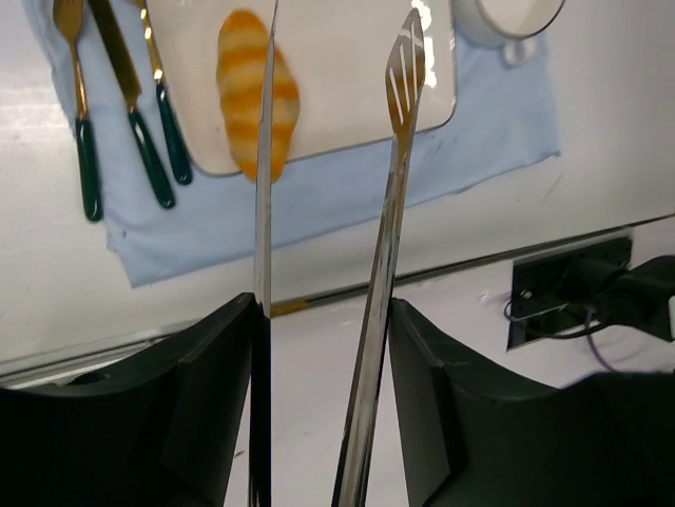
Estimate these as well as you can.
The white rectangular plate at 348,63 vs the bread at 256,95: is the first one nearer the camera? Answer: No
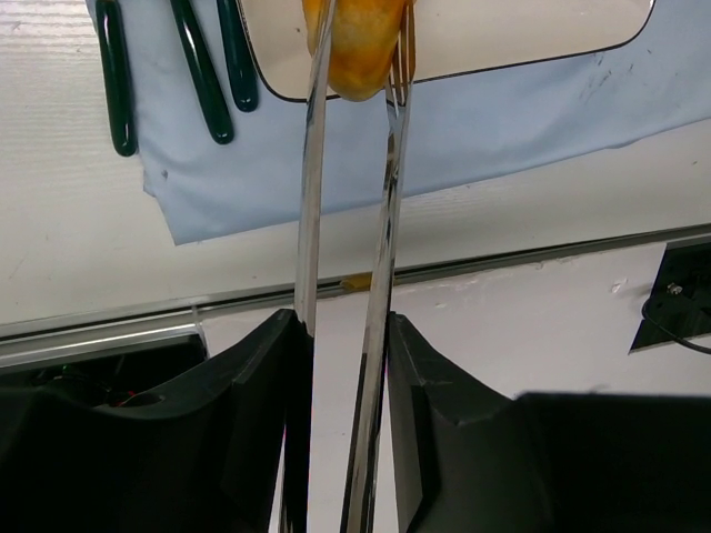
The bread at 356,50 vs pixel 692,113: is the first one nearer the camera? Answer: Yes
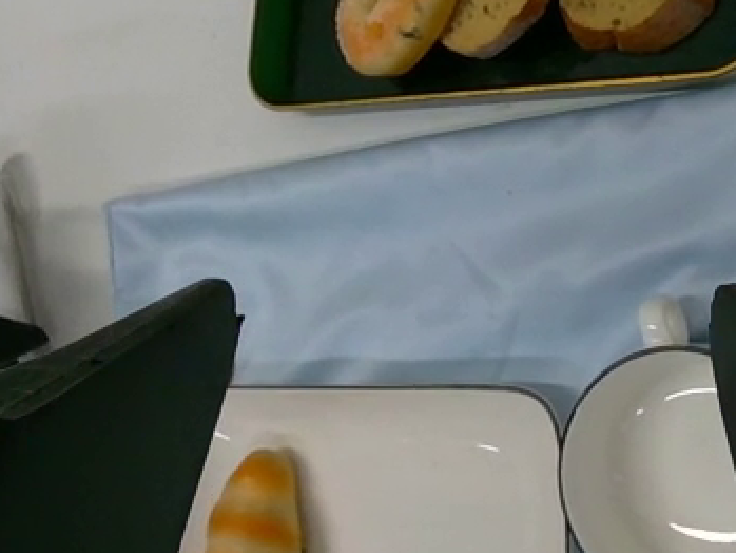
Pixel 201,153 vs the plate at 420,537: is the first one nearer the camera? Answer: No
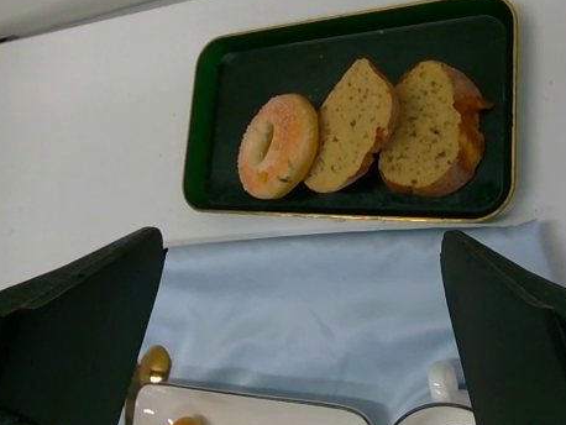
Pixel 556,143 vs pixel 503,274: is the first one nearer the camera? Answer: No
